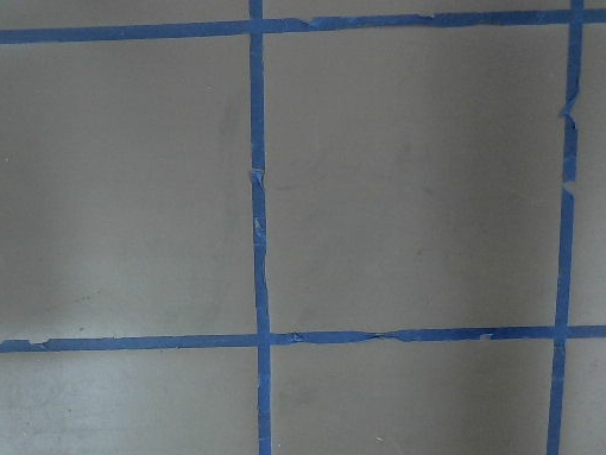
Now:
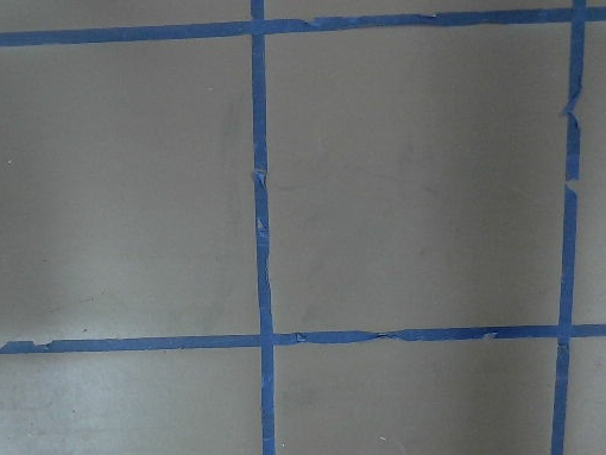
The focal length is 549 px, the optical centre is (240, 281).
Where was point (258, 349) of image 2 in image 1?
[254, 349]
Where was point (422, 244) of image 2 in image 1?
[419, 244]
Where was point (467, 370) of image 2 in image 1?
[464, 370]
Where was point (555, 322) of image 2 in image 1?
[551, 323]
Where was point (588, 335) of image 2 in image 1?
[584, 336]
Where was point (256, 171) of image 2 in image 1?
[253, 171]
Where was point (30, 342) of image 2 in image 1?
[26, 341]
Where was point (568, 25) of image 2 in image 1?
[566, 27]
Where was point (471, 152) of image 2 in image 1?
[468, 153]
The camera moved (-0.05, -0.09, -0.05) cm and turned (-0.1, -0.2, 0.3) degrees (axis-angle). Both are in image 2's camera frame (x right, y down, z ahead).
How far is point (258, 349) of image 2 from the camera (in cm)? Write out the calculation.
In image 1: (254, 349)
Lens distortion: small
Corrected for the turn = (254, 349) rotated by (0.1, 0.2, -0.3) degrees = (256, 348)
Shift in x = 256 - 258 = -2 px, too small to triangulate
Depth ~ 44.6 cm
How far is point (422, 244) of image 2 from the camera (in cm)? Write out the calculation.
In image 1: (419, 244)
Lens distortion: small
Corrected for the turn = (419, 244) rotated by (0.1, 0.2, -0.3) degrees = (421, 242)
Shift in y = 242 - 244 = -2 px, too small to triangulate
Depth ~ 43.1 cm
